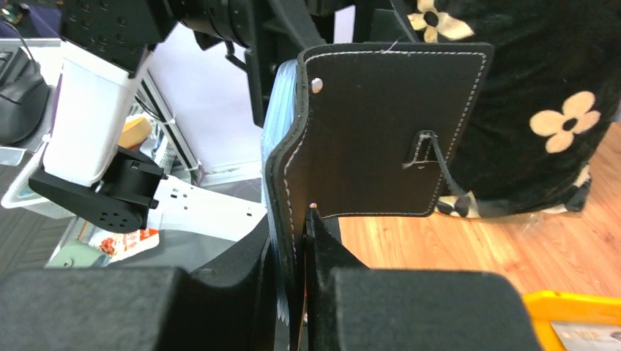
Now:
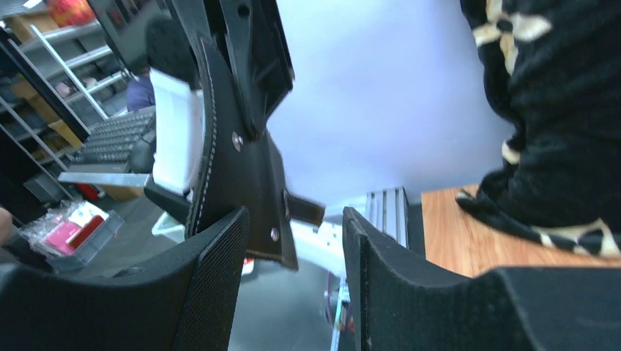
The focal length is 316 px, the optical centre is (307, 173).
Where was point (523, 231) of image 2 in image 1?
hidden
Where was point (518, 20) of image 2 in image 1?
[446, 18]
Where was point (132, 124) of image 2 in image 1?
out of view
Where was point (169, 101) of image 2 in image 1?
moved
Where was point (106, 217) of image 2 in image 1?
out of view
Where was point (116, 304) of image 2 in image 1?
on the gripper
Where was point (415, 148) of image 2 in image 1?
hidden
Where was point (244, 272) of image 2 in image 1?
[147, 246]
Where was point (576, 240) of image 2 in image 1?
[453, 206]
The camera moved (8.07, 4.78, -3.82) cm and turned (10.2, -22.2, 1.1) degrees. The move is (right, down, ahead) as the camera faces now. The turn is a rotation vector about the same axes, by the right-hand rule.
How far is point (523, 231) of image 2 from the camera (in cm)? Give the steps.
In image 1: hidden, so can't triangulate
Estimated depth: about 52.4 cm
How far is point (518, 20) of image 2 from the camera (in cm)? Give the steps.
In image 1: (446, 18)
Lens distortion: small
Corrected for the turn = (446, 18) rotated by (-10.2, 22.2, -1.1) degrees = (608, 45)
Shift in x = 608 - 518 = 90 px
Pixels from centre = 608 - 307 = 301 px
Depth = (focal length * move right - pixels from centre * move ahead) / shift = (316 * 8.07 - 301 * (-3.82)) / 90 = (2550.12 - (-1149.82)) / 90 = 3699.94 / 90 = 41.1 cm
